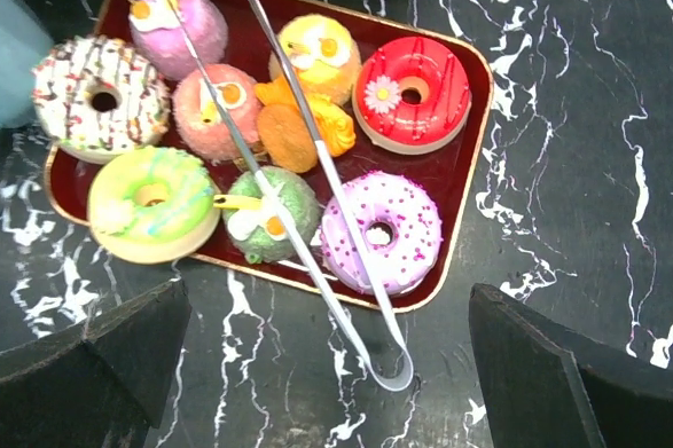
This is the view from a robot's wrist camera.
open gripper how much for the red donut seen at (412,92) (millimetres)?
66 mm
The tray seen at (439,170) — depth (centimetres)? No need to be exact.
30 cm
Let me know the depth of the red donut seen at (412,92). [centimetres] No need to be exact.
29 cm
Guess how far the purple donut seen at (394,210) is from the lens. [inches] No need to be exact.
11 in
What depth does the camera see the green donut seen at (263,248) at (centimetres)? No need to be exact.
28 cm
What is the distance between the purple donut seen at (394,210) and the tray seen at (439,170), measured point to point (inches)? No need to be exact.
2 in
